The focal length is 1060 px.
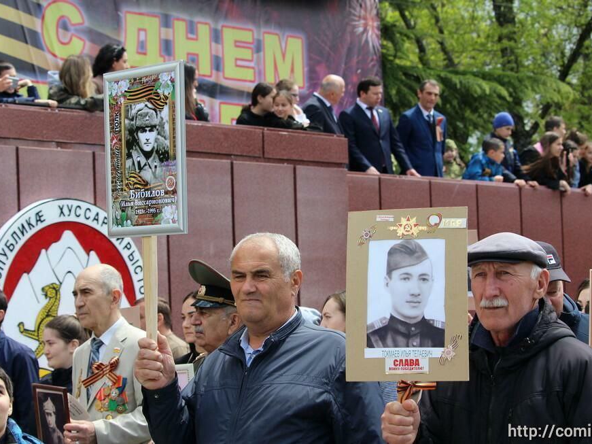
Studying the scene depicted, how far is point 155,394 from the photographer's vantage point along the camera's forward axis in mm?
4177

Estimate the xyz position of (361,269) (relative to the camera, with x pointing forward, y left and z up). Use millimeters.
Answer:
(3847, -236, -172)

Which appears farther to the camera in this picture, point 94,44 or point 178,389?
point 94,44

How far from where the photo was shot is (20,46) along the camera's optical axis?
11821 millimetres

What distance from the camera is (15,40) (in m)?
11.8

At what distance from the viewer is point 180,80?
14.7ft

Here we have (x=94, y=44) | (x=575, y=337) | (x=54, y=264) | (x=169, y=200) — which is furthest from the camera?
(x=94, y=44)

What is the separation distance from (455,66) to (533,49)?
6.38 feet

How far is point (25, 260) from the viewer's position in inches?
359

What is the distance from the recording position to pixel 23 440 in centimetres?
581

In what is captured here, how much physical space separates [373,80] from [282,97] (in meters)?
1.74

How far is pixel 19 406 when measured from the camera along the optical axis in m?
7.05

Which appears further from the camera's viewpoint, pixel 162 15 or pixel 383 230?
pixel 162 15

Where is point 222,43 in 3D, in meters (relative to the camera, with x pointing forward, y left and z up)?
(13.71, 0.95, 2.29)

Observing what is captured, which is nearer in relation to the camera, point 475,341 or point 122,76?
point 475,341

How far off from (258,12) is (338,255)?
441 cm

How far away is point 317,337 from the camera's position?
4.26 meters

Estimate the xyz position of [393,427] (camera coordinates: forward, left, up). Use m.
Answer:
(3.56, -0.33, -0.69)

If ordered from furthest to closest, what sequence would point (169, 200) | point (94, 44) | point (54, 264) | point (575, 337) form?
1. point (94, 44)
2. point (54, 264)
3. point (169, 200)
4. point (575, 337)

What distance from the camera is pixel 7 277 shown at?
29.5 feet

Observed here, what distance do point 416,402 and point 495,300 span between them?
482 mm

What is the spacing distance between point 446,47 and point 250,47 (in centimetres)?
1224

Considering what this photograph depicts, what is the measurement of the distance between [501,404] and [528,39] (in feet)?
71.9
